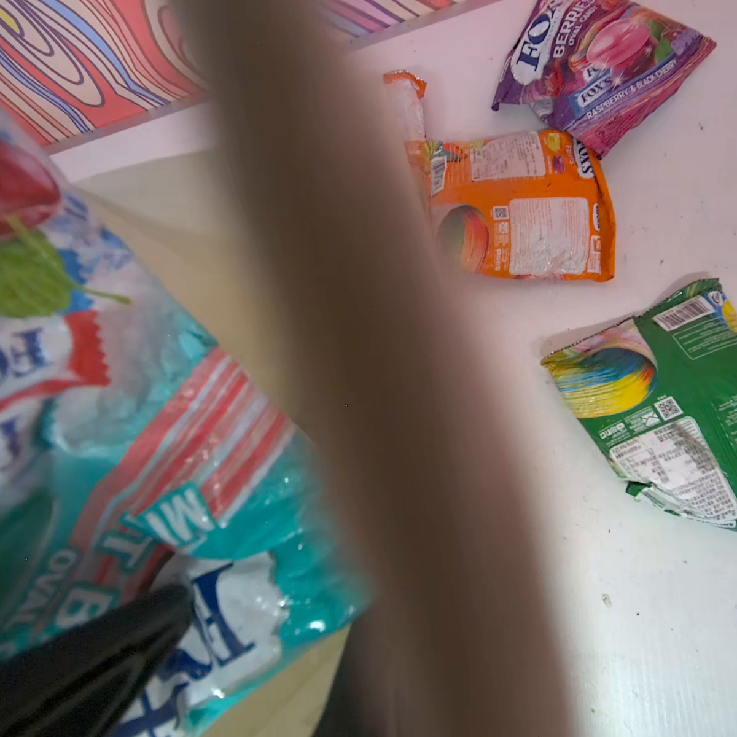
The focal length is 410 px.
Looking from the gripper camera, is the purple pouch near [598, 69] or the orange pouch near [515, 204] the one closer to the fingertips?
The orange pouch
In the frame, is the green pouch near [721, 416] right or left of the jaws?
Right
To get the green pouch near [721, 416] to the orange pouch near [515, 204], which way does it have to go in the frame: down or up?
Up
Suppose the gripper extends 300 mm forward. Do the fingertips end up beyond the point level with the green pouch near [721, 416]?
Yes
